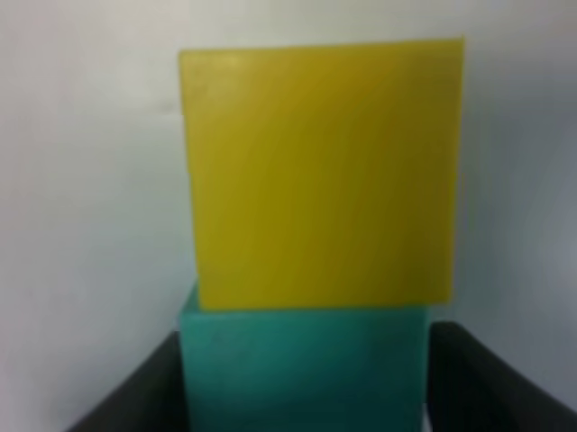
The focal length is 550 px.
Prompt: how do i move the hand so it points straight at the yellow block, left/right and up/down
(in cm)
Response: right 0.2, up 5.2

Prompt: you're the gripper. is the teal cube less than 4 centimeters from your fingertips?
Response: Yes.

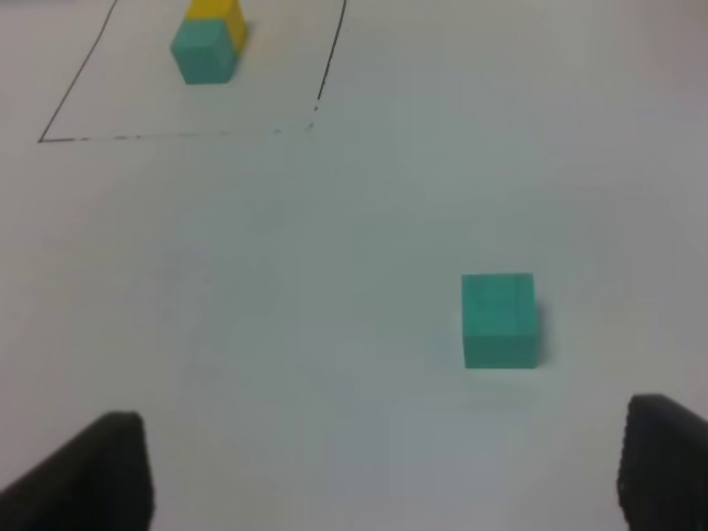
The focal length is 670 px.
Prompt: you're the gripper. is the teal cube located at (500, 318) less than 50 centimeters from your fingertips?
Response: Yes.

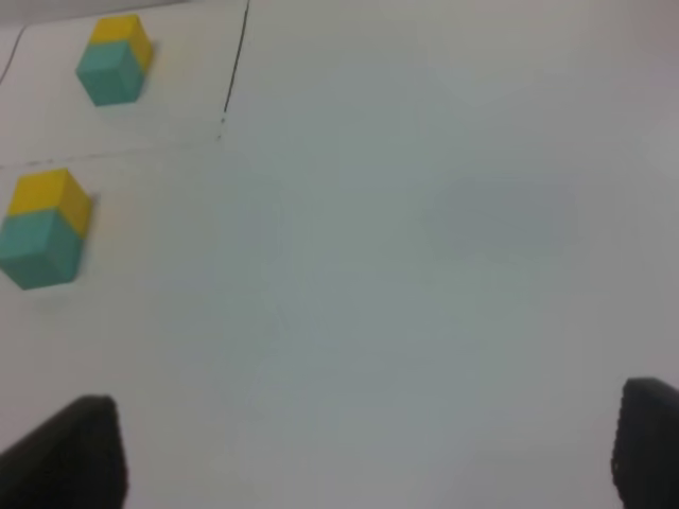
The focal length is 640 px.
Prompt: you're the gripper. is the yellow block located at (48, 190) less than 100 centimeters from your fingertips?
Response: Yes.

